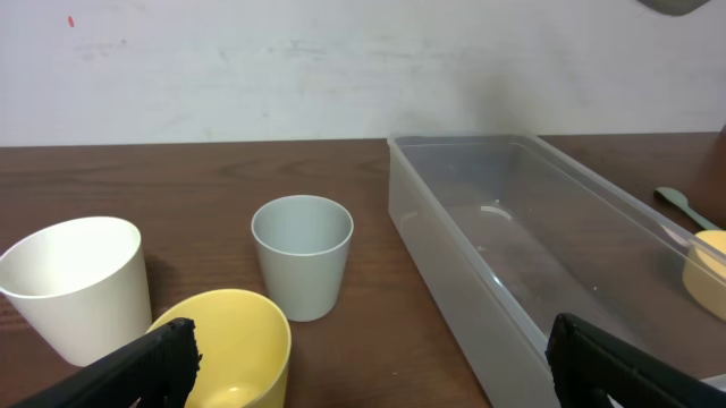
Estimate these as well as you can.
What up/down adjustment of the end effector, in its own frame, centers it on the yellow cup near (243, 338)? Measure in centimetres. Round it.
down 11 cm
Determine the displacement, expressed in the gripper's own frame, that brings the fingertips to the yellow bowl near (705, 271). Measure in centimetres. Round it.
right 25 cm; down 9 cm; forward 15 cm
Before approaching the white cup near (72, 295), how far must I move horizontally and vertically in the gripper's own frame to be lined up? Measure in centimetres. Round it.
left 17 cm; down 7 cm
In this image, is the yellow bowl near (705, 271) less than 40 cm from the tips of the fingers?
yep
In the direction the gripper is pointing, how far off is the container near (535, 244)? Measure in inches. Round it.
around 11 in
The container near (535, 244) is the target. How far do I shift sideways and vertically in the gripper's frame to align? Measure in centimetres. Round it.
right 19 cm; down 15 cm
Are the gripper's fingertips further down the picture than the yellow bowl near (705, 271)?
yep
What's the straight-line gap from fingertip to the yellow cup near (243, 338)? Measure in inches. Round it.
around 7 in
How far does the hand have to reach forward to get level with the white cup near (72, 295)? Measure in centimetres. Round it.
around 10 cm
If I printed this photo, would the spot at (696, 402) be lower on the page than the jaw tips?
yep
